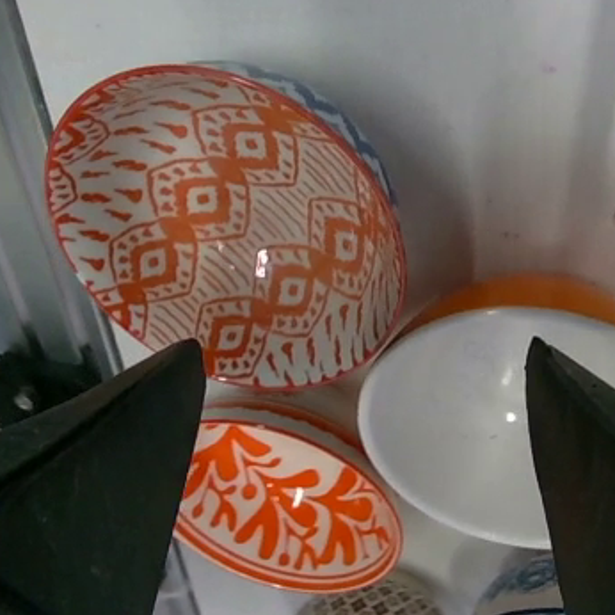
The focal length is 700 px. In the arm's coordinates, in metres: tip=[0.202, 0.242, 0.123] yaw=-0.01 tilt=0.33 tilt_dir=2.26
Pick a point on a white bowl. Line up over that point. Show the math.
White bowl: at (495, 415)
Going straight down, the gripper lands at: (442, 136)
Error right in the image ≈ 0.030 m
Error up in the image ≈ -0.112 m
Image right, in the arm's axes = (cos(yaw), sin(yaw)) = (cos(-0.01), sin(-0.01)) = (1.000, -0.010)
Image up, in the arm's axes = (-sin(yaw), cos(yaw)) = (0.010, 1.000)
Move = error right * image right + error up * image up = 0.030 * (1.000, -0.010) + (-0.112) * (0.010, 1.000) = (0.029, -0.112) m
Goal = tip + move = (0.202, 0.242) + (0.029, -0.112) = (0.231, 0.130) m
Distance to move = sqrt(0.029^2 + (-0.112)^2) = 0.116 m
Already lined up (within 0.02 m)? 0.116 >= 0.02, so no
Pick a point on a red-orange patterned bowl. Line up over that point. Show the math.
Red-orange patterned bowl: at (221, 221)
Going straight down, the gripper lands at: (442, 136)
Error right in the image ≈ -0.079 m
Error up in the image ≈ -0.036 m
Image right, in the arm's axes = (cos(yaw), sin(yaw)) = (cos(-0.01), sin(-0.01)) = (1.000, -0.010)
Image up, in the arm's axes = (-sin(yaw), cos(yaw)) = (0.010, 1.000)
Move = error right * image right + error up * image up = -0.079 * (1.000, -0.010) + (-0.036) * (0.010, 1.000) = (-0.079, -0.035) m
Goal = tip + move = (0.202, 0.242) + (-0.079, -0.035) = (0.123, 0.207) m
Distance to move = sqrt((-0.079)^2 + (-0.035)^2) = 0.086 m
Already lined up (within 0.02 m)? 0.086 >= 0.02, so no
